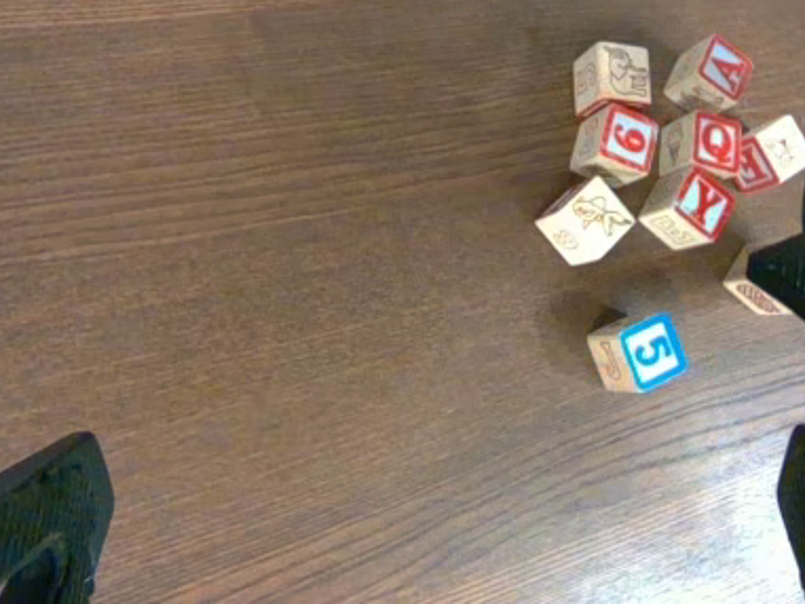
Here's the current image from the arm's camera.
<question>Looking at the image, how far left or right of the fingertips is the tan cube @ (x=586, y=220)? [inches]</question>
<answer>2.6 inches right, more or less.</answer>
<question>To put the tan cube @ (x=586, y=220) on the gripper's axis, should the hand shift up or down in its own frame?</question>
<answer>Shift down.</answer>
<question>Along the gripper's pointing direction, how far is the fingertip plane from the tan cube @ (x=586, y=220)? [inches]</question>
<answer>Estimated 8.9 inches.</answer>
